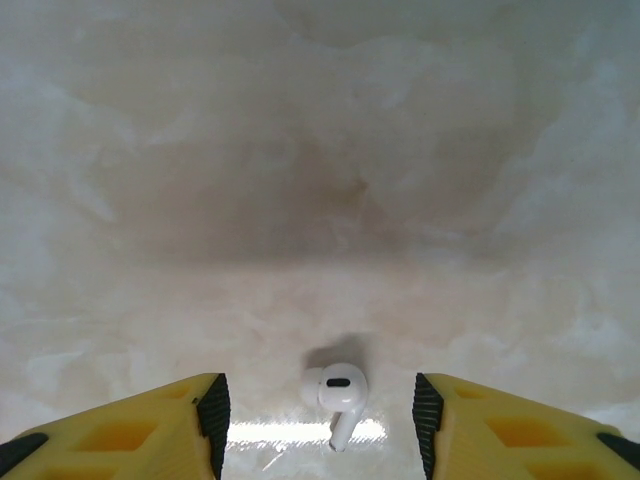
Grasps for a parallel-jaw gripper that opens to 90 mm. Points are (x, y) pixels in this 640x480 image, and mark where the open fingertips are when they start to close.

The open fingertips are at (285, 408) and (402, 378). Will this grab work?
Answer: Yes

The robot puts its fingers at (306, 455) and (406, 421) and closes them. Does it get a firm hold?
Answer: No

